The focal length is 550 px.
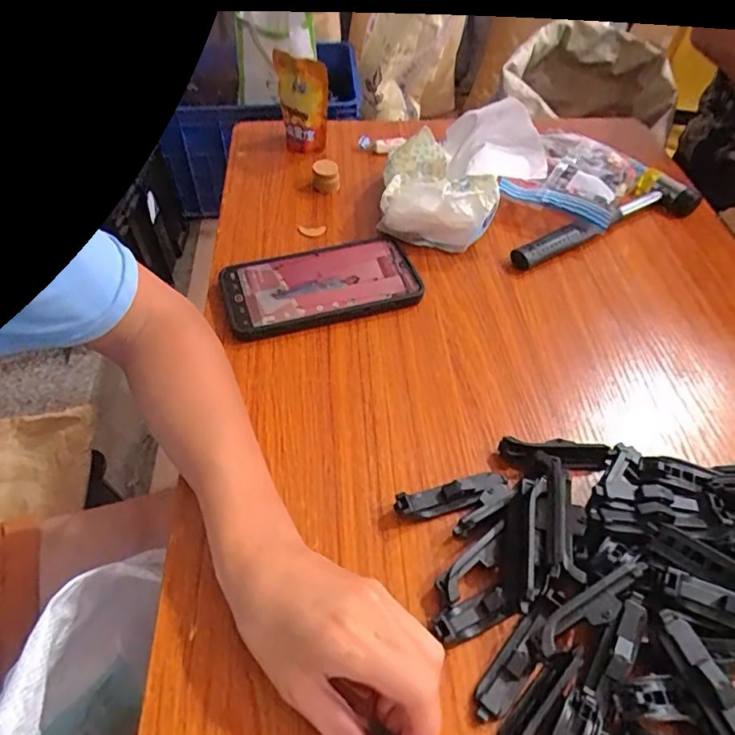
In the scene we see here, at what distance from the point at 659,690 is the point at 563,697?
0.046 metres

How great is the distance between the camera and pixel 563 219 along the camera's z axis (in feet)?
1.809

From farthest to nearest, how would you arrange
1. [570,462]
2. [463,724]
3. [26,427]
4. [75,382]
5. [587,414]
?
[75,382]
[26,427]
[587,414]
[570,462]
[463,724]

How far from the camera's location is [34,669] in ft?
1.039

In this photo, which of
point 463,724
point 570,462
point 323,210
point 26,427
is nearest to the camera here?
point 463,724

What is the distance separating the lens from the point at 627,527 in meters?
0.315

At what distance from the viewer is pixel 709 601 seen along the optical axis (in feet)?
0.949

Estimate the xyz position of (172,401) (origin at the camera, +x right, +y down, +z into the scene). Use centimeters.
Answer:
(-12.0, 2.1, 34.0)

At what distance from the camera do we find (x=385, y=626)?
0.253 m

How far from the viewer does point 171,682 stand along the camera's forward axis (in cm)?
28.3

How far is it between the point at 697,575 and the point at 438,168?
377 millimetres

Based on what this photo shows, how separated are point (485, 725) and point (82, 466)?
556mm

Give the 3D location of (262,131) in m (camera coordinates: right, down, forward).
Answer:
(-0.124, -0.280, 0.655)

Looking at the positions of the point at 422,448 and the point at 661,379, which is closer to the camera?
the point at 422,448

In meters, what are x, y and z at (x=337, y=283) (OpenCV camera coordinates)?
(-0.026, -0.071, 0.468)

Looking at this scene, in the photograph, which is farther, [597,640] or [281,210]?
[281,210]

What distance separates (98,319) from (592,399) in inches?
13.58

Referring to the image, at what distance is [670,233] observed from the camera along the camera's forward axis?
56.3 cm

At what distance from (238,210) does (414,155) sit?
18.2 centimetres

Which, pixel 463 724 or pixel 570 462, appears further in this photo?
pixel 570 462

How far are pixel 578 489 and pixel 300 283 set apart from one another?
267 mm

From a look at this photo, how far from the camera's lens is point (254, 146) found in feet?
2.059

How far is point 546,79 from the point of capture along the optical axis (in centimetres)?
111.7
